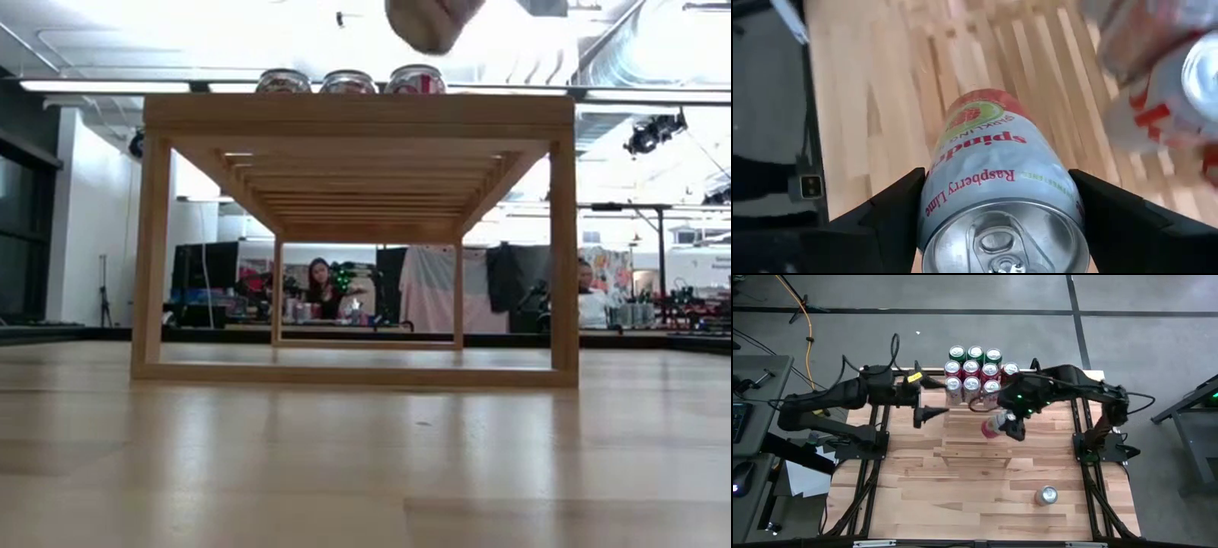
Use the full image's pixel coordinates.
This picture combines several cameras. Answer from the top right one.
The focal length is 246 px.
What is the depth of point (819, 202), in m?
0.460
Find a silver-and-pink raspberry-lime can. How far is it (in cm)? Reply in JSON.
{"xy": [1000, 199], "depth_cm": 7.0}
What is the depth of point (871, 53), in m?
0.505
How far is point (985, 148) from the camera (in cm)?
8.6
